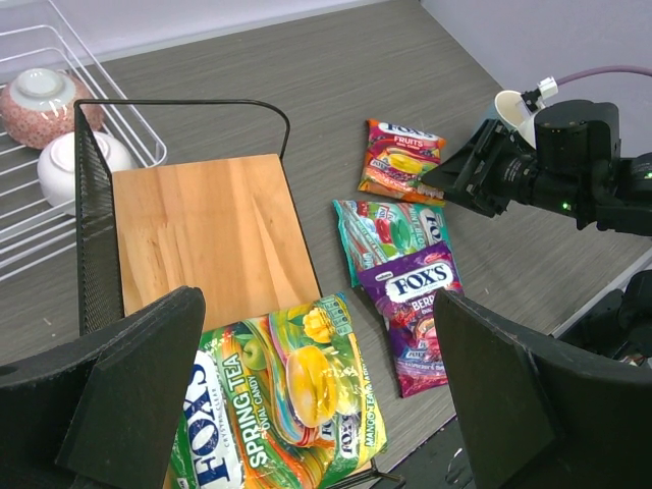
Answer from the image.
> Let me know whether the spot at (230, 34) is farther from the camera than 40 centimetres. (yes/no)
Yes.
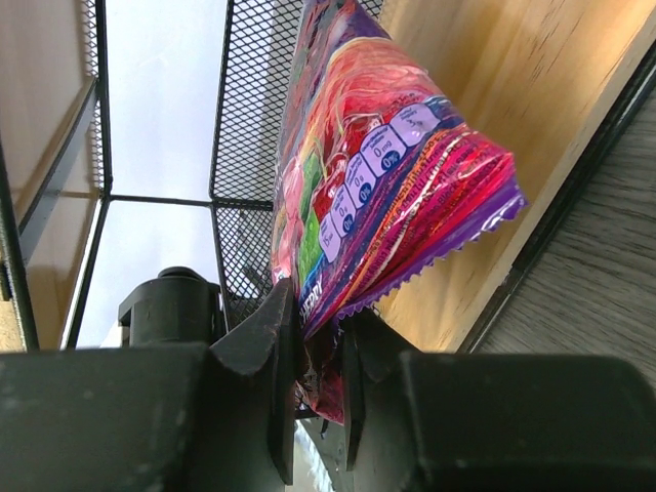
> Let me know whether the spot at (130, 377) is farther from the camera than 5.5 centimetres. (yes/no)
No.
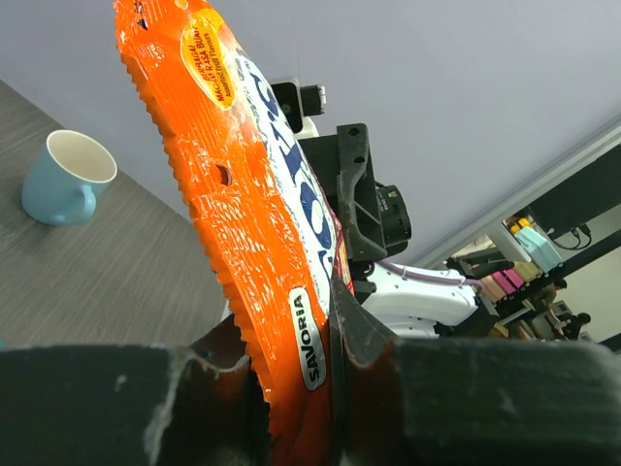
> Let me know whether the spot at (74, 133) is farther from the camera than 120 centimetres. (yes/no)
No.
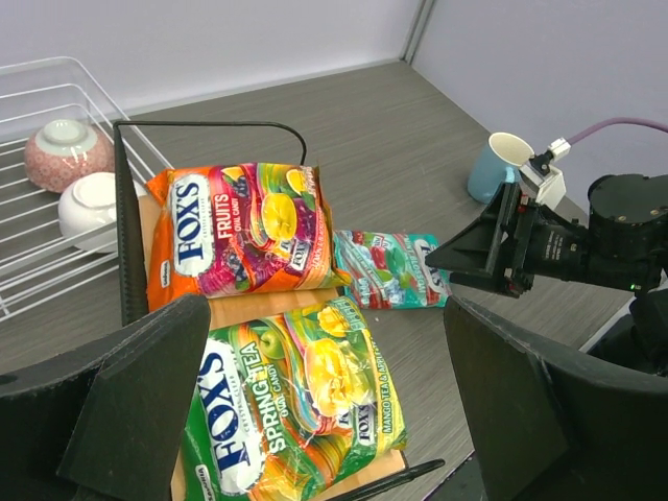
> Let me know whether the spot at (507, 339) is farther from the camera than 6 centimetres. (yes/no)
Yes.
